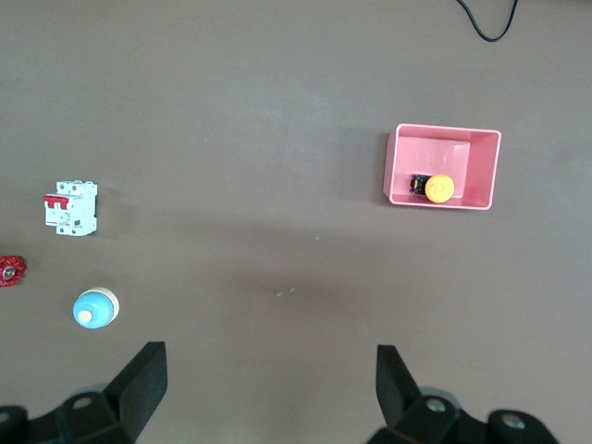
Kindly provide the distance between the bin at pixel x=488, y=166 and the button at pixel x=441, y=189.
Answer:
Looks like 3.3in.
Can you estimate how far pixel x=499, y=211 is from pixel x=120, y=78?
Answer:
Estimated: 24.2in.
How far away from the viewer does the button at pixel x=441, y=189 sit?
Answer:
Around 18.8in.
